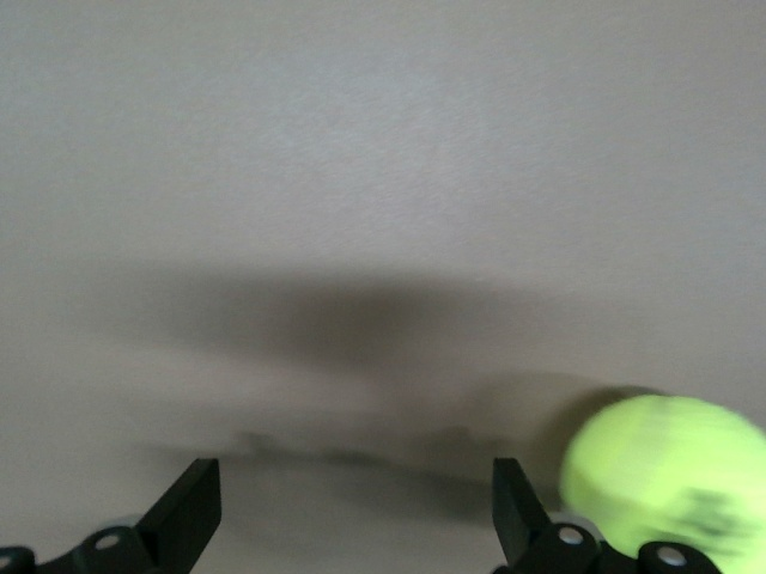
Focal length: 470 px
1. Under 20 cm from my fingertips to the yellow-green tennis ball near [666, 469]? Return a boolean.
True
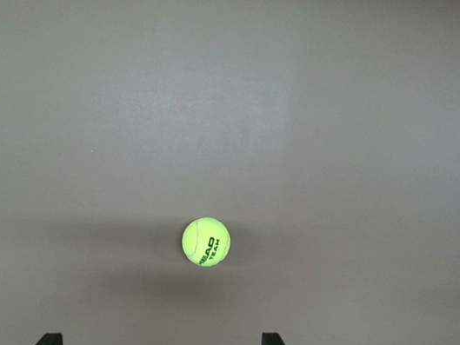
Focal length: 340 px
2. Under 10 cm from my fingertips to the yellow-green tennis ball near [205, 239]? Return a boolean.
False
